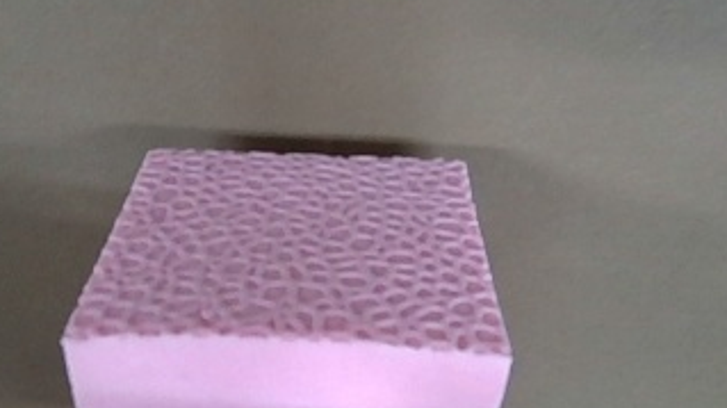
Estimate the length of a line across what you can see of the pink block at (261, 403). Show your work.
Physical size ~ 5.8 cm
Edge pixels: (76, 403), (500, 403)
Apparent size = 500 - 76 = 424 px
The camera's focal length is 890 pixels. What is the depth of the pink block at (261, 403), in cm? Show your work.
Depth = focal length * physical size / apparent size = 890 * 5.8 / 424 = 12.2 cm
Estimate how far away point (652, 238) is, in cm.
19.3
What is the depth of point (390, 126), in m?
0.185
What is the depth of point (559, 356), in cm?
20.4
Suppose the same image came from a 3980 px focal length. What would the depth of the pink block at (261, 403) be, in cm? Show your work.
Depth = focal length * physical size / apparent size = 3980 * 5.8 / 424 = 54.4 cm
